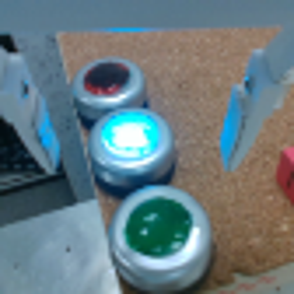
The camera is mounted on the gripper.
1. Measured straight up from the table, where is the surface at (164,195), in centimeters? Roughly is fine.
4 cm
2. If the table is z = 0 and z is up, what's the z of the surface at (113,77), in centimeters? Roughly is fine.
4 cm
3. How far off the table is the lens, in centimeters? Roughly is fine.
25 cm
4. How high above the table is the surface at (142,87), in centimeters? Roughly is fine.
3 cm
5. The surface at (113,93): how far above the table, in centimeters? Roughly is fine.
4 cm
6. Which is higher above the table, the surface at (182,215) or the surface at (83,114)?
The surface at (182,215)
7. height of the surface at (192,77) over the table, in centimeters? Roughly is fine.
0 cm
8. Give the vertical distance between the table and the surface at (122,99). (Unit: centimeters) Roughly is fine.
4 cm
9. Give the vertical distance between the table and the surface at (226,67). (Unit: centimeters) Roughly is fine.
0 cm
